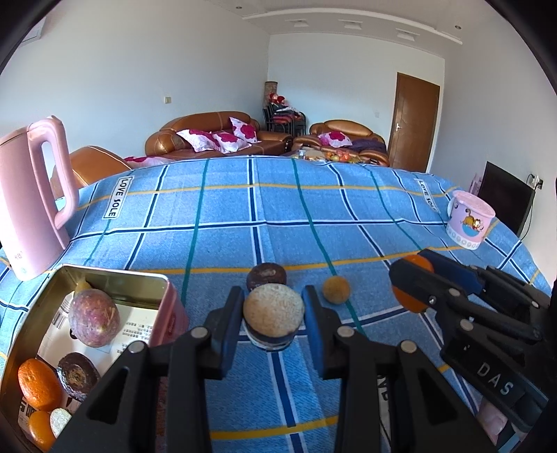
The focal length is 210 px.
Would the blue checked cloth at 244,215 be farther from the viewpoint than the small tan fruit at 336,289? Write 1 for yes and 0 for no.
1
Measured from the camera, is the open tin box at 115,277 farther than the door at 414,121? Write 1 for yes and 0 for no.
0
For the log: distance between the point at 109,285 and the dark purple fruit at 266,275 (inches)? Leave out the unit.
6.1
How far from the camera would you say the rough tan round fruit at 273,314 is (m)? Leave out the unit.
0.107
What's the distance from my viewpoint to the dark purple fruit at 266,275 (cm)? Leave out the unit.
18.8
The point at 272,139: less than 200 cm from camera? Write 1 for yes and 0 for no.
0
